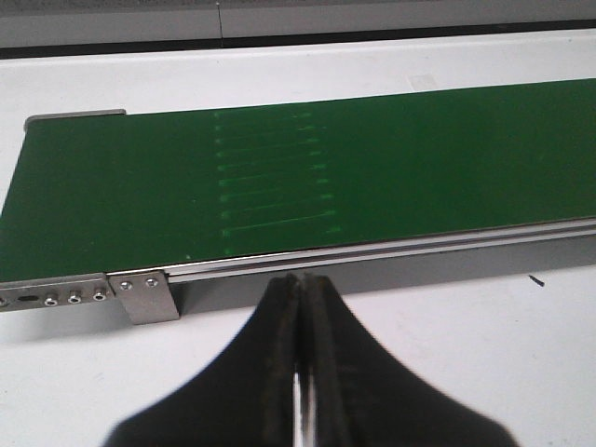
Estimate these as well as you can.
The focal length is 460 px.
Would you say the spot at [41, 388] sits under 0.14 m away from the camera?
no

Looking at this photo, is the spot at [415, 17] or the spot at [244, 119] farther from where the picture was taken? Tell me briefly.
The spot at [415, 17] is farther.

camera to the spot at [437, 311] distance pls
Measure in m. Tell me briefly.
Roughly 0.362 m from the viewpoint.

Could you figure out which of the spot at [353, 45] and the spot at [302, 122] is farther away? Tell me briefly.
That would be the spot at [353, 45].

